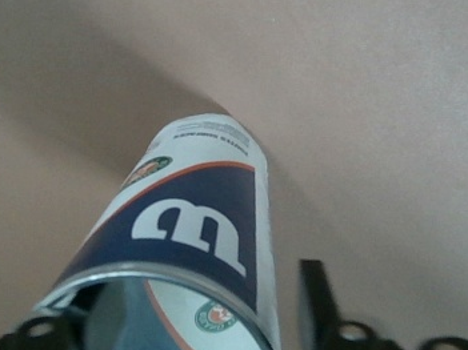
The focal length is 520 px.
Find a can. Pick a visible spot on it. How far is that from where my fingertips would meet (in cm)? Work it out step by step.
Where the fingertips would meet: pixel (210, 304), depth ≈ 16.4 cm
Can: pixel (180, 337), depth ≈ 17.2 cm
Forward = object depth − fingertip depth = 17.2 − 16.4 = 0.8 cm
Right of the fingertips ≈ -1.0 cm
Down from the fingertips ≈ 1.4 cm
Straight-line distance = √(forward² + right² + down²) = √(0.8² + (-1.0)² + 1.4²) = 1.9 cm
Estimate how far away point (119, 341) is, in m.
0.167
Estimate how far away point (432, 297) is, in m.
0.362
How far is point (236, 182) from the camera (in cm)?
19.8
